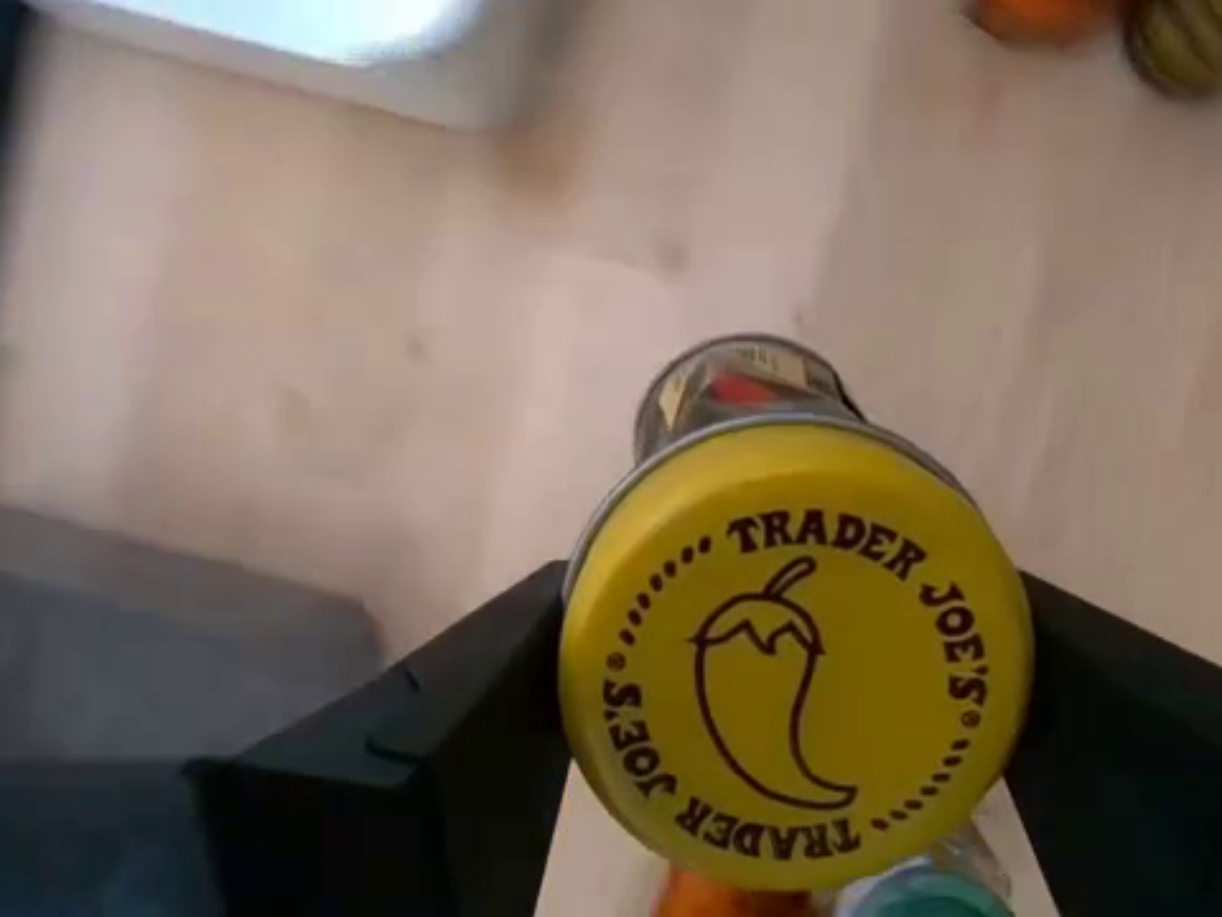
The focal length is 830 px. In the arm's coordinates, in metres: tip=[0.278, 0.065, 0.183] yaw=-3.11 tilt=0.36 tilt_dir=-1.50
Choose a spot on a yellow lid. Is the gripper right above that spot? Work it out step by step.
Yellow lid: pixel (793, 648)
Spot straight below the gripper: (772, 611)
Error right in the picture ~ 0.000 m
Error up in the picture ~ 0.001 m
Picture right, in the arm's axes = (cos(yaw), sin(yaw)) = (cos(-3.11), sin(-3.11)) = (-1.000, -0.032)
Picture up, in the arm's axes = (-sin(yaw), cos(yaw)) = (0.032, -1.000)
Move = error right * picture right + error up * picture up = 0.000 * (-1.000, -0.032) + 0.001 * (0.032, -1.000) = (0.000, -0.001) m
Target = tip + move = (0.278, 0.065) + (0.000, -0.001) = (0.278, 0.064) m
Distance to move = sqrt(0.000**2 + (-0.001)**2) = 0.001 m
Lined up (within 0.02 m)? 0.001 < 0.02, so yes
